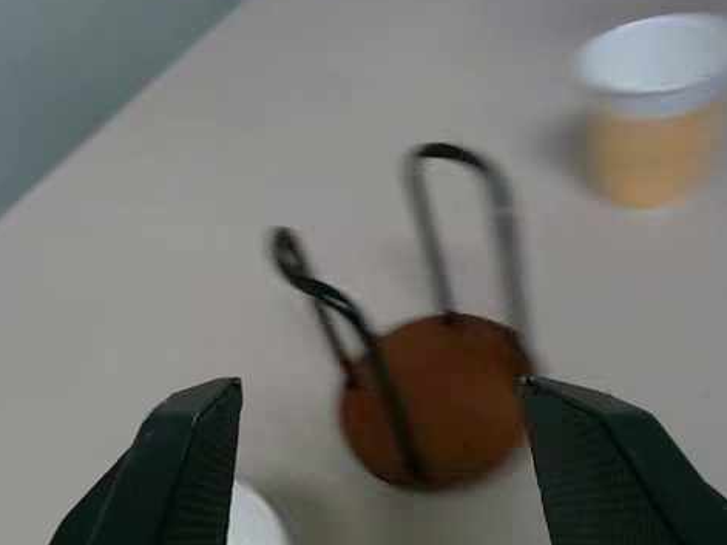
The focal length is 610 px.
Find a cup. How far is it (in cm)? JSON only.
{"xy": [666, 94], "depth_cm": 28.6}
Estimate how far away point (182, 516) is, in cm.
6.9
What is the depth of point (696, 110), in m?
0.292
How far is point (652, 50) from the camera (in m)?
0.318
